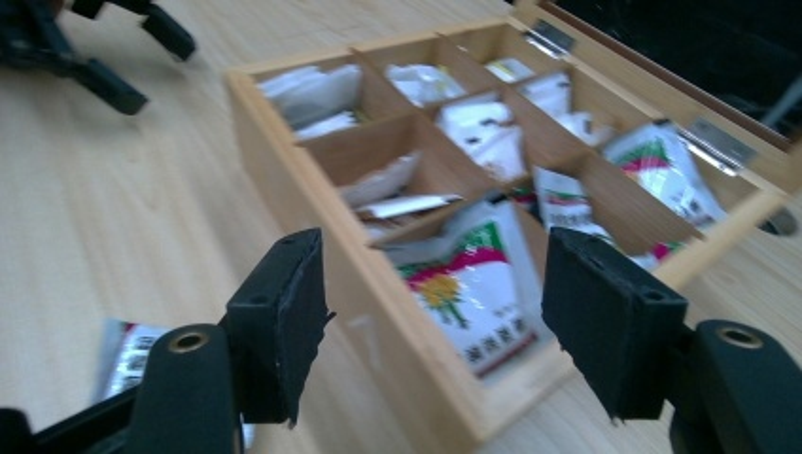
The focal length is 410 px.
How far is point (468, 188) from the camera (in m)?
0.211
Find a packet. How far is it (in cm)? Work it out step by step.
Pixel: (470, 273)
Endpoints: (446, 223), (510, 356)
Size in pixels = √((510 − 446)² + (356 − 223)²) = 148 px
Physical size ≈ 6.7 cm
Depth = focal length × physical size / size in pixels = 410 × 6.7 / 148 = 18.6 cm
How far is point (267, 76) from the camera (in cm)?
23.5
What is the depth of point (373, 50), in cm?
26.7
